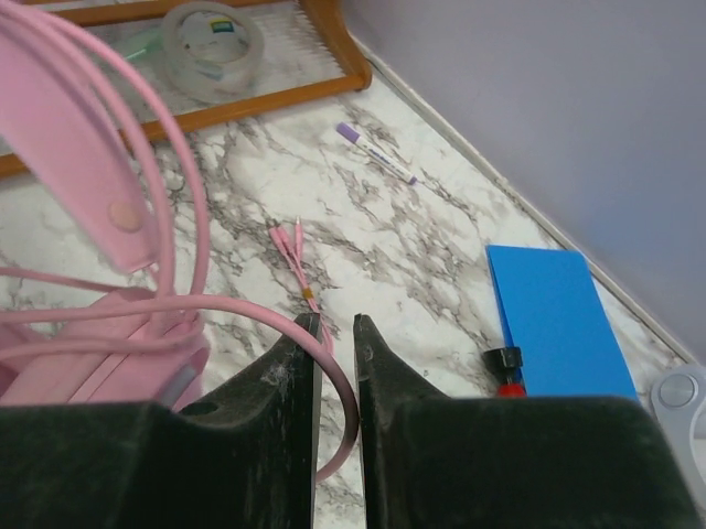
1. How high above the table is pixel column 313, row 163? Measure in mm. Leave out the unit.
0
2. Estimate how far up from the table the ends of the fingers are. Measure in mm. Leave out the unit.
297
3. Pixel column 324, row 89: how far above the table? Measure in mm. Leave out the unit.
22
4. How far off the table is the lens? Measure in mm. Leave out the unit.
437
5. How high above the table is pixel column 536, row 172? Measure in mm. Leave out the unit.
39
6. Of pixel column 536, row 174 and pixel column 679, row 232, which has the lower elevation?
pixel column 536, row 174
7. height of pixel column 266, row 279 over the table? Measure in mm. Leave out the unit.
0
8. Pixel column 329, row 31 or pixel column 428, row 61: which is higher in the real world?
pixel column 428, row 61
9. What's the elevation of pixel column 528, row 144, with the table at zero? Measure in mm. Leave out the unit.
62
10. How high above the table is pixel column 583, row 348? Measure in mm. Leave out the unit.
17
